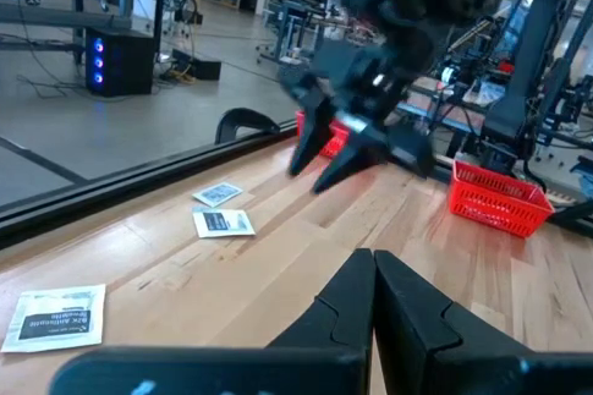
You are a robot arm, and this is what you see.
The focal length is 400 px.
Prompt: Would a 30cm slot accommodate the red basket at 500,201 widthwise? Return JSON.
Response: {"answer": true}

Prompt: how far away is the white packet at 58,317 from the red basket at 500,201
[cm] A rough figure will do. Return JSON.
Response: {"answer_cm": 54}

